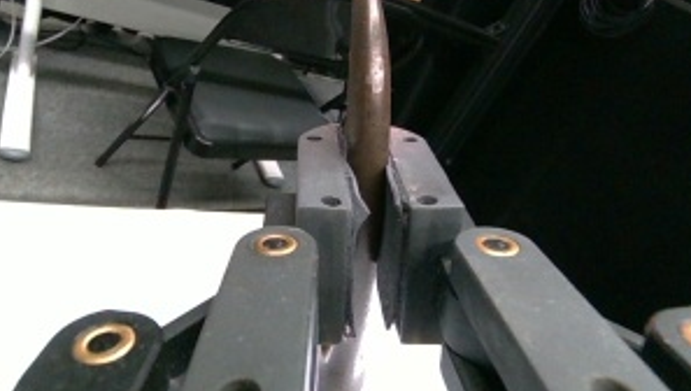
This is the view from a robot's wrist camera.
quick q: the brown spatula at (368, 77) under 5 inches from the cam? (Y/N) Y
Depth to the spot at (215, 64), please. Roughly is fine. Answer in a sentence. The distance between the lens and the spot at (215, 64) is 45 inches.
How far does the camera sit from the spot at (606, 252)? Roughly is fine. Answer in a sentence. By my estimate, the spot at (606, 252) is 46 inches from the camera.
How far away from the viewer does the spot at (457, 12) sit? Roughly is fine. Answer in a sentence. The camera is separated from the spot at (457, 12) by 50 inches.
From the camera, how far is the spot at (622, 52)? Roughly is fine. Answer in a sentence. The z-distance from the camera to the spot at (622, 52) is 45 inches.
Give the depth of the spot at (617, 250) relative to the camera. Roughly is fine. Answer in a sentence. Seen from the camera, the spot at (617, 250) lies at a depth of 46 inches.
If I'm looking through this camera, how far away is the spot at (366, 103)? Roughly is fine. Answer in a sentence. The z-distance from the camera to the spot at (366, 103) is 4 inches.
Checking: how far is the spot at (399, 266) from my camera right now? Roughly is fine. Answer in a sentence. The camera is separated from the spot at (399, 266) by 3 inches.
